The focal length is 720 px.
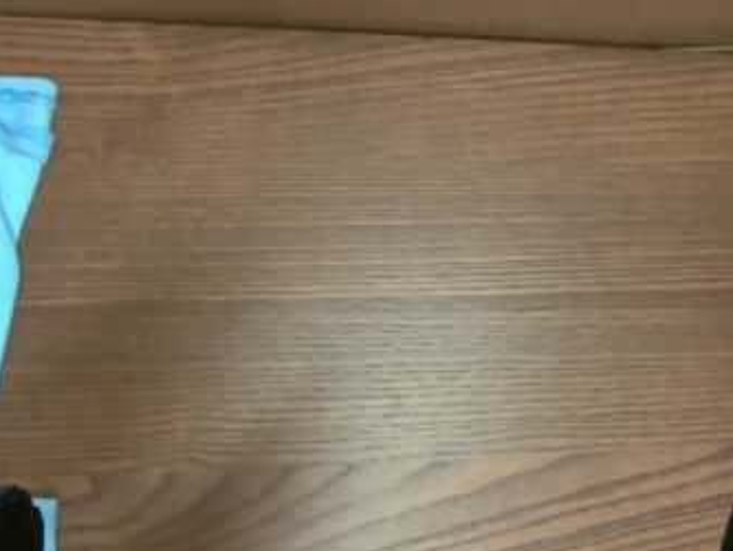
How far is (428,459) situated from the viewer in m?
0.39

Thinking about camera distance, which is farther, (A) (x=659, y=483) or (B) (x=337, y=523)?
(A) (x=659, y=483)

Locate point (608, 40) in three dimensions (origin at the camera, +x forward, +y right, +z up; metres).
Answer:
(0.465, 0.160, 0.154)

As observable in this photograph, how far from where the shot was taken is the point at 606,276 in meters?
0.43

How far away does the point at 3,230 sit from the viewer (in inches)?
14.83

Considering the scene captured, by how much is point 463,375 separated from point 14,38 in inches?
12.50

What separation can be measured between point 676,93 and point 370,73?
202mm

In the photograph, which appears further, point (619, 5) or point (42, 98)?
point (619, 5)

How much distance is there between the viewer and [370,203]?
416mm

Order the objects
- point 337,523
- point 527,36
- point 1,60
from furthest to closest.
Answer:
point 527,36
point 1,60
point 337,523

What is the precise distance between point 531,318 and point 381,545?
15.2 centimetres

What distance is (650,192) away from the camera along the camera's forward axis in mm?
443

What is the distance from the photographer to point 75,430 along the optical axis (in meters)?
0.37

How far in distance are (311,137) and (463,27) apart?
0.12 meters

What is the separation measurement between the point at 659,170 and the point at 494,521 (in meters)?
0.24

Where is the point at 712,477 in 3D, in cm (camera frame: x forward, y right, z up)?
(41.0, 20.2, -11.8)

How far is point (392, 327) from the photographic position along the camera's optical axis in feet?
1.32

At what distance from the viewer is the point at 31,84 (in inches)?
15.52

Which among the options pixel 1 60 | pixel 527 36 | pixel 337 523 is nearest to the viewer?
pixel 337 523

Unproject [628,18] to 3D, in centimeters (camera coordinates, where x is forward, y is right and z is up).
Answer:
(44.0, 16.3, 16.0)

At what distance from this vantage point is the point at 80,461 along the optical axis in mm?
366

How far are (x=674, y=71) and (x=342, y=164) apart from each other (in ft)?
0.76
